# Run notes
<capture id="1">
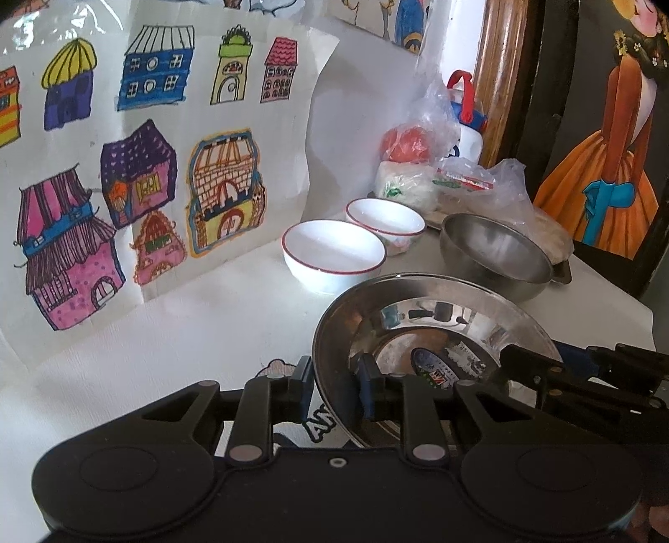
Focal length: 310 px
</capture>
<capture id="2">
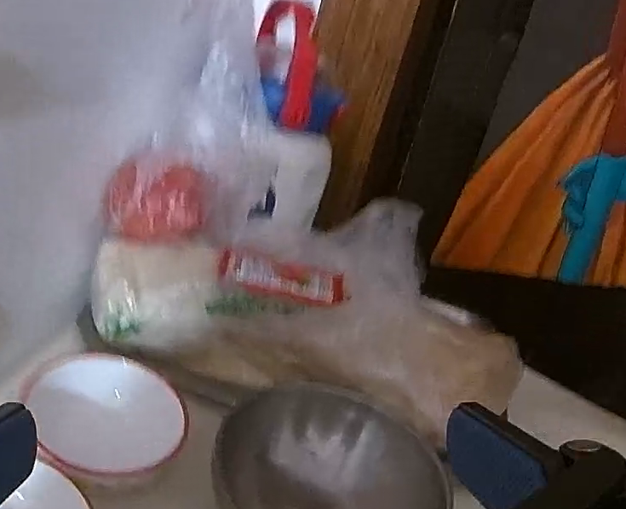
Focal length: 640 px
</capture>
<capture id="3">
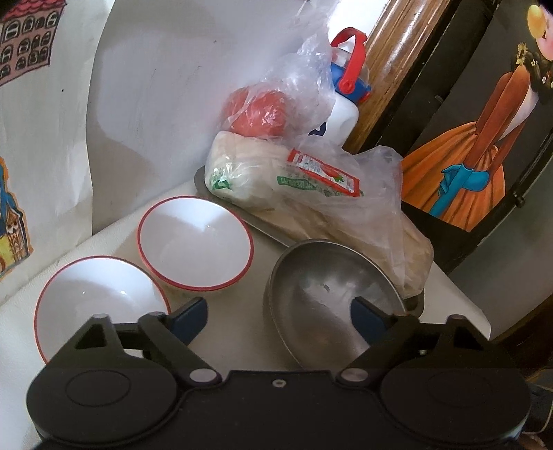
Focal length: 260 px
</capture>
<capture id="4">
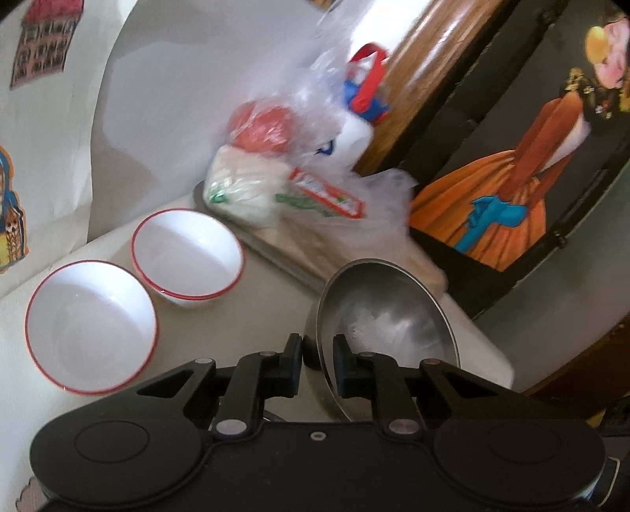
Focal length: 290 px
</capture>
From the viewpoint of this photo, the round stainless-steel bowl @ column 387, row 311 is 21 centimeters away.
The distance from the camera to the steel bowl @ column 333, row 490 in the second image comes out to 33 centimeters.
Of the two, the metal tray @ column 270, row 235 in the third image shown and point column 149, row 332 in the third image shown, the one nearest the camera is point column 149, row 332 in the third image shown.
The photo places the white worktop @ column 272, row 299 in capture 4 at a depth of 26 centimeters.
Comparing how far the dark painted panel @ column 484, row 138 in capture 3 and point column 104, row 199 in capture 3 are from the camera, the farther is the dark painted panel @ column 484, row 138 in capture 3.
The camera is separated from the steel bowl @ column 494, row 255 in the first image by 31 centimeters.
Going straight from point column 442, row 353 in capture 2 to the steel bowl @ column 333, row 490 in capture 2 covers 12 centimeters.
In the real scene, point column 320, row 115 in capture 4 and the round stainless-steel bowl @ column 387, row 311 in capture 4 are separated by 21 centimeters, point to point.
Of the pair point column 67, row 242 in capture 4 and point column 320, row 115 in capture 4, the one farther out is point column 320, row 115 in capture 4.
